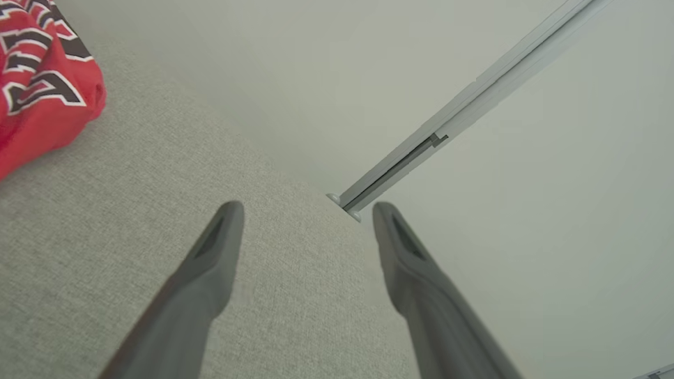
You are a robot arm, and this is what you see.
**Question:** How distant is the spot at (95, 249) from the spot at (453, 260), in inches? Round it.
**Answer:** About 33 in

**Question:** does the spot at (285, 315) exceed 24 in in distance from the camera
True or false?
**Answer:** False

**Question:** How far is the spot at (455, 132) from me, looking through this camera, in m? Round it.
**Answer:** About 0.71 m

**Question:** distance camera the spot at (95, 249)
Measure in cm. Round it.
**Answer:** About 19 cm

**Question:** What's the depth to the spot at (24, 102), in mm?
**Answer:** About 168 mm

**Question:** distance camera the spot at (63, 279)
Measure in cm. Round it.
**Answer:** About 17 cm

